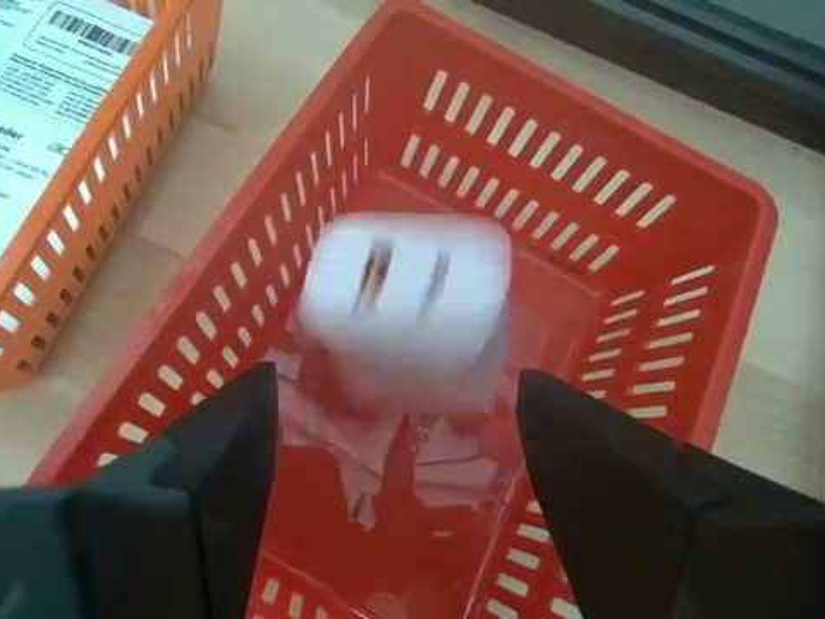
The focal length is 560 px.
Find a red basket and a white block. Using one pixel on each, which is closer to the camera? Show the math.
Red basket: at (619, 205), depth ≈ 16.1 cm
White block: at (403, 313), depth ≈ 11.6 cm
Comparison: 11.6 < 16.1
Closer: white block
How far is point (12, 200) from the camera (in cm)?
15.6
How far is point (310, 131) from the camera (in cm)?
13.3
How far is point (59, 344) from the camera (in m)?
0.161
